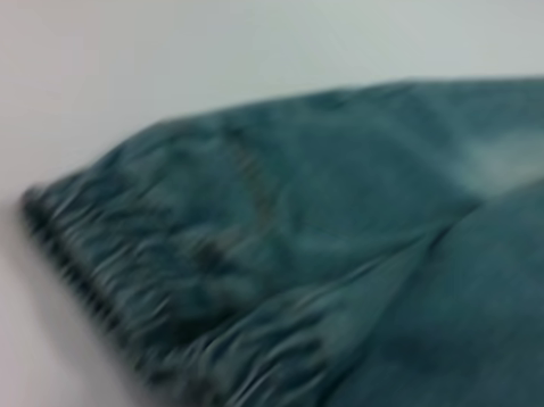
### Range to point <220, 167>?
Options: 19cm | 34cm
34cm

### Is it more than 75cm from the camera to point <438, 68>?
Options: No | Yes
No

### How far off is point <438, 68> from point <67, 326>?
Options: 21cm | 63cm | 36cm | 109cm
36cm

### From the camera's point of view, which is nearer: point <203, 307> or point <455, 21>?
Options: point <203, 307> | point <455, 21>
point <203, 307>

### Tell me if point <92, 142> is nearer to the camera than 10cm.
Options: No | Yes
No

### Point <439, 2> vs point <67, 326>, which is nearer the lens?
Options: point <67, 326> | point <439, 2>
point <67, 326>

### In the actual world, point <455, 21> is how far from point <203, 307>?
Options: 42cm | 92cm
42cm

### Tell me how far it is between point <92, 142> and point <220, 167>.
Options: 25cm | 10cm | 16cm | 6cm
6cm

